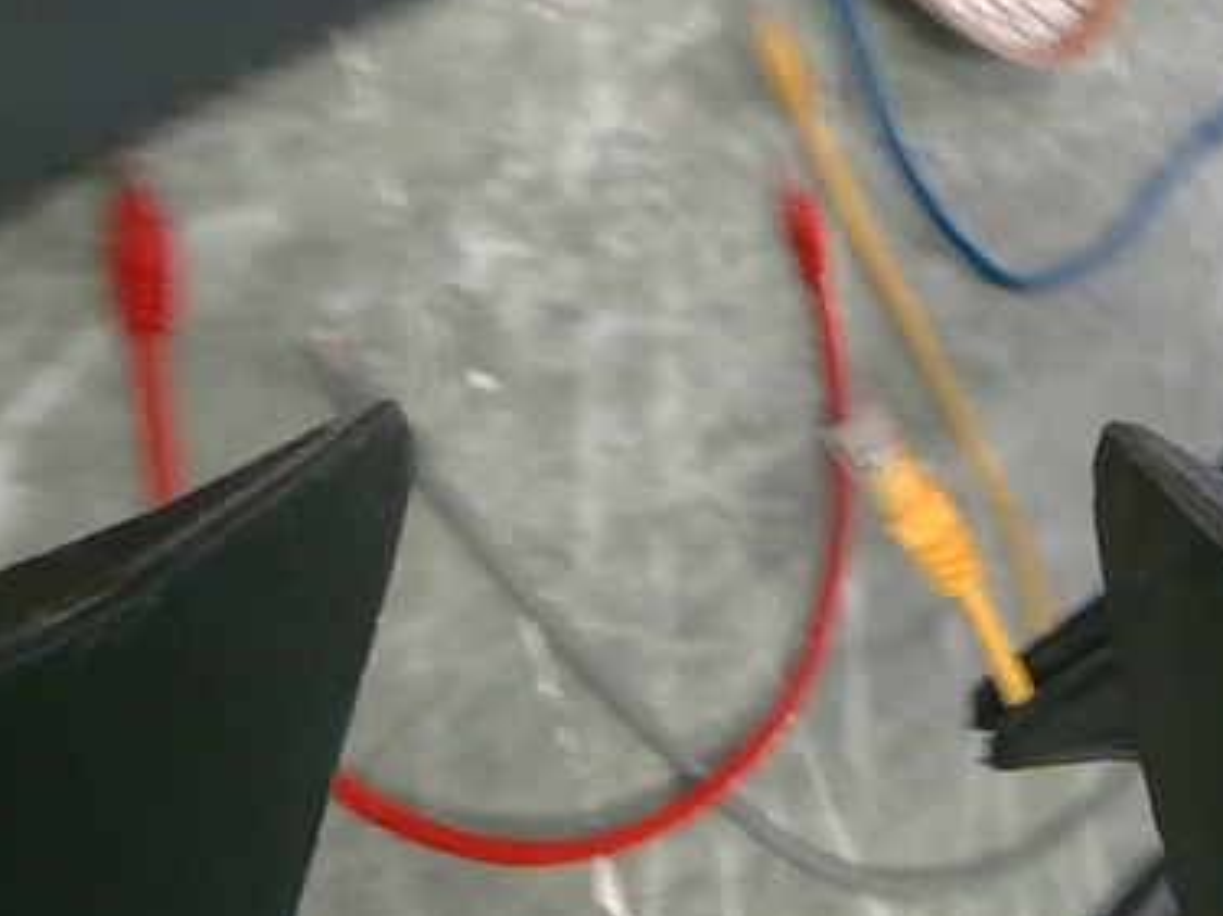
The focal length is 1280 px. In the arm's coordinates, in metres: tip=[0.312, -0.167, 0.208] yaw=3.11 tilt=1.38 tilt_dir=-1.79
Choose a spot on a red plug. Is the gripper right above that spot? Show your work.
Red plug: pixel (141, 249)
Going straight down, the gripper lands at: (168, 627)
Offset right in the picture ≈ -0.026 m
Offset up in the picture ≈ 0.081 m
Picture right, in the arm's axes = (cos(yaw), sin(yaw)) = (cos(3.11), sin(3.11)) = (-1.000, 0.032)
Picture up, in the arm's axes = (-sin(yaw), cos(yaw)) = (-0.032, -1.000)
Move = offset right × picture right + offset up × picture up = -0.026 × (-1.000, 0.032) + 0.081 × (-0.032, -1.000) = (0.023, -0.082) m
New position = tip + move = (0.312, -0.167) + (0.023, -0.082) = (0.335, -0.249) m
Distance to move = √(0.023² + (-0.082)²) = 0.085 m
Lined up (within 0.02 m)? 0.085 ≥ 0.02, so no
